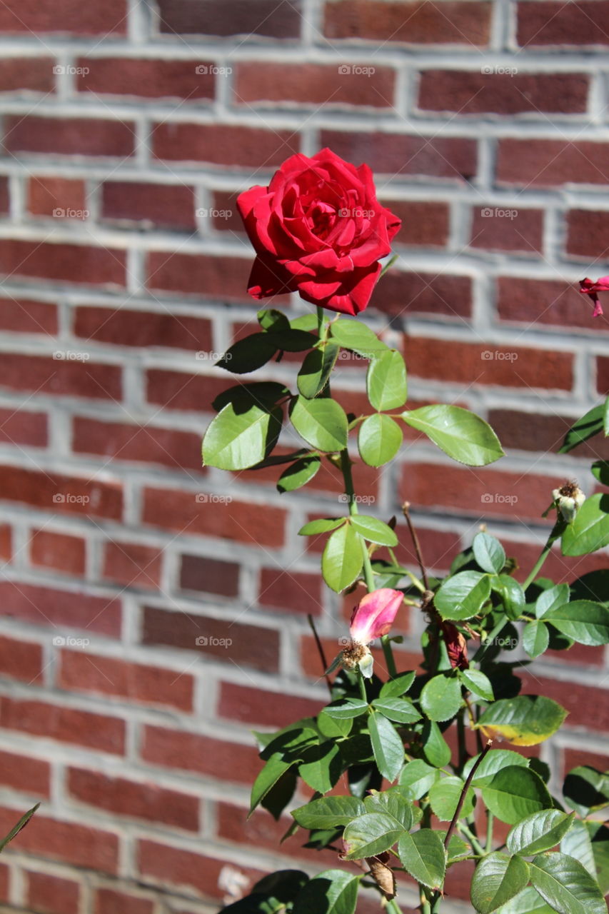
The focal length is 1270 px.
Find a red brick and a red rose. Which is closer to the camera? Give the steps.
Red brick: at (503, 91), depth ≈ 131.0 cm
Red rose: at (318, 231), depth ≈ 93.6 cm
Compare the depths: 93.6 < 131.0
Answer: red rose
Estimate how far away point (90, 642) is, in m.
1.566
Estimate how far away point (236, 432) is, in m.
0.974
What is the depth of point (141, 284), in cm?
145.9
